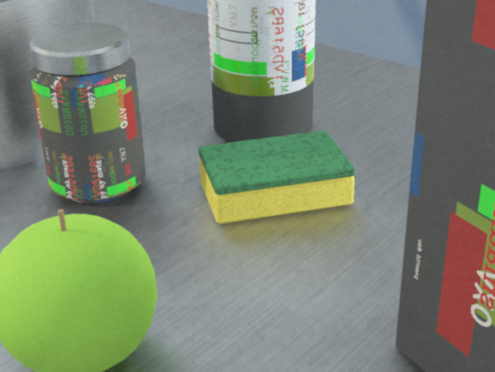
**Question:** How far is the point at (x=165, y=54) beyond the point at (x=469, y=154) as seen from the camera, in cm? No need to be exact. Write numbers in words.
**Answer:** forty-five centimetres

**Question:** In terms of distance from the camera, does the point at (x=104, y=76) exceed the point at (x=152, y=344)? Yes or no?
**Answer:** yes

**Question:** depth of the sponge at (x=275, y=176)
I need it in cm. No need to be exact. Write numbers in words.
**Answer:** forty-eight centimetres

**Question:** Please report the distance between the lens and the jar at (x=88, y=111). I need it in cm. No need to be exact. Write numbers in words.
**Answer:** forty-seven centimetres

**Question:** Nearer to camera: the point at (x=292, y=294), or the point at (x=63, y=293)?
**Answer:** the point at (x=63, y=293)

